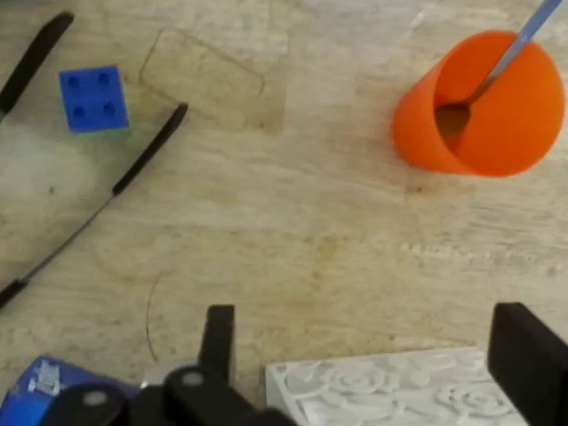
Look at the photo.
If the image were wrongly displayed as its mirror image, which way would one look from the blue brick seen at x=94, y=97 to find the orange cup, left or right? Left
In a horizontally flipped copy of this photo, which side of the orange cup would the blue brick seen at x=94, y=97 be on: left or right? Right
